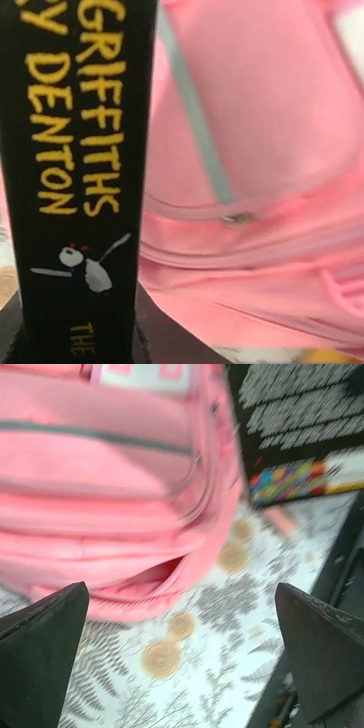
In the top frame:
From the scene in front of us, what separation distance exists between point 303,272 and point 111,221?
249 mm

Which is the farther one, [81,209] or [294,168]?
[294,168]

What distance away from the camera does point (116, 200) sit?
0.236 feet

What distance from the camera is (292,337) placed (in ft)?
1.018

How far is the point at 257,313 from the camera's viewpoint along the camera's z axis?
305 mm

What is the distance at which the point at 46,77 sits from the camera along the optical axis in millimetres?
60

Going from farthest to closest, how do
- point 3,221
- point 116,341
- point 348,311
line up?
point 3,221
point 348,311
point 116,341

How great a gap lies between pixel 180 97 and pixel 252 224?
0.281ft

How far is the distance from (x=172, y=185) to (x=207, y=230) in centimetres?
3.4

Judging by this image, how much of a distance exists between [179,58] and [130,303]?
0.842 feet

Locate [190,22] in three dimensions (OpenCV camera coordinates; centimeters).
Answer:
(0.3, -9.9, 33.0)

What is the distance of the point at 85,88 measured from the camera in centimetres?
6.2

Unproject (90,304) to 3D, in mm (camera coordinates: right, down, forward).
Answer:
(-15, 20, 82)

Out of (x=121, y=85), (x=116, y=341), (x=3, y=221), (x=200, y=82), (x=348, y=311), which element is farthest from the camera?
(x=3, y=221)

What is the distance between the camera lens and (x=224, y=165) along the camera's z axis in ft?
0.983

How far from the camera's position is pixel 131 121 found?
0.066 meters

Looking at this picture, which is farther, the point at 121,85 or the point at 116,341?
the point at 116,341

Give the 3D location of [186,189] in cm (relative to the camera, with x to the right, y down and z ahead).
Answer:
(0.1, 0.4, 29.9)

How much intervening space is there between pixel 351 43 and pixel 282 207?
10.9cm

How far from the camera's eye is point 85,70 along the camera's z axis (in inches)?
2.38

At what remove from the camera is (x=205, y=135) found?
305 mm

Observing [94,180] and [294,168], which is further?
[294,168]
